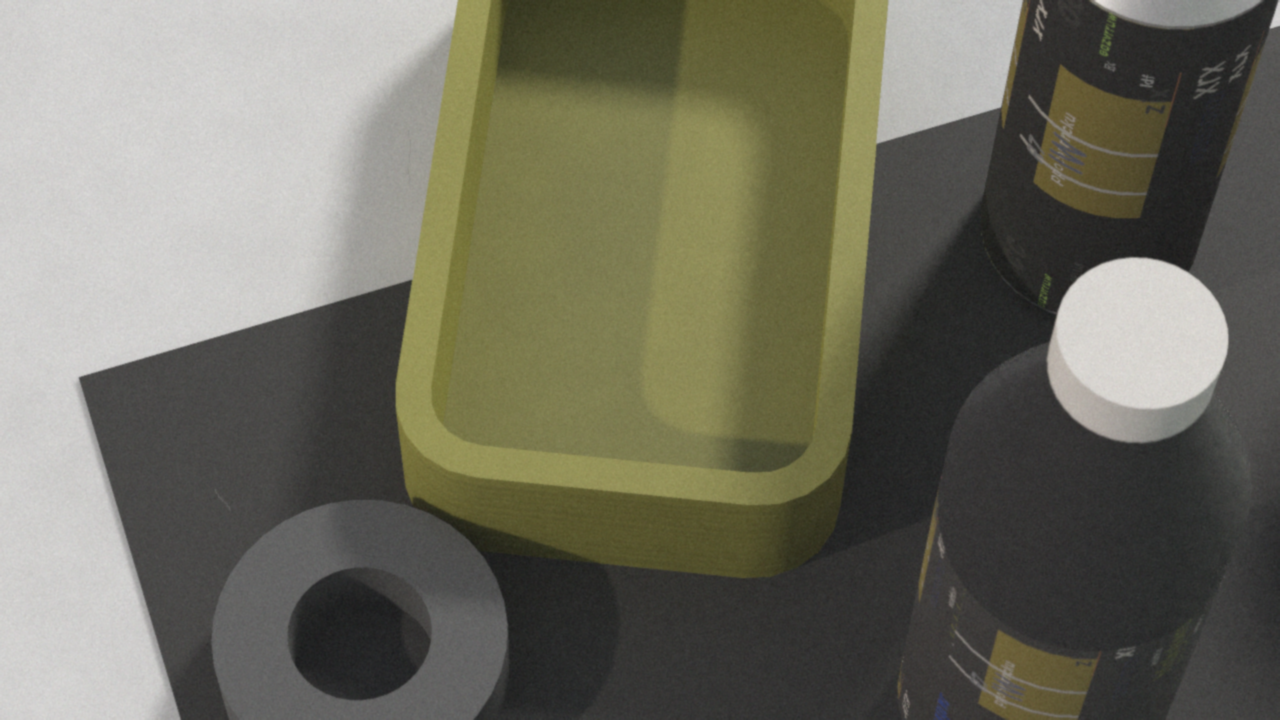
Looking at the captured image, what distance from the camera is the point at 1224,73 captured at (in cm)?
68.7

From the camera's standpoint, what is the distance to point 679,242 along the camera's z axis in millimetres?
786

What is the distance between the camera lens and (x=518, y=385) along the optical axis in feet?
2.52

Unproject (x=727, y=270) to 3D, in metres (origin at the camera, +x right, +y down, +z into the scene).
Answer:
(0.021, -0.022, 0.782)

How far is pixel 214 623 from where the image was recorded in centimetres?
72.1

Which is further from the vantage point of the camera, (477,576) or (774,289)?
(774,289)

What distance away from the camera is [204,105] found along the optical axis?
31.80 inches

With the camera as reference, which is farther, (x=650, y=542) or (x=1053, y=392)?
(x=650, y=542)

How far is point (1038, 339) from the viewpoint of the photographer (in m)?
0.78

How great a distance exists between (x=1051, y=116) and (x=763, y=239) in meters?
0.10

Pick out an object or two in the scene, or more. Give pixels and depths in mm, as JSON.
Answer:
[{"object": "bottle", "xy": [1083, 514], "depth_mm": 591}]

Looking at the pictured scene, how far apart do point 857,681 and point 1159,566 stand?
0.487 feet

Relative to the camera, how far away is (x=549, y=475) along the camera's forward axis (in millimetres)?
716

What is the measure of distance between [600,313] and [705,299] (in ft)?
0.08

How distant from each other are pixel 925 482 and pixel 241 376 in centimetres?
16.3

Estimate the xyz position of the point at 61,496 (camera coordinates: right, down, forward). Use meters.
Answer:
(-0.135, 0.032, 0.757)

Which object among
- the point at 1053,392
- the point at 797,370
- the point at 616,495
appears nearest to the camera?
the point at 1053,392

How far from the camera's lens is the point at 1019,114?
28.60 inches
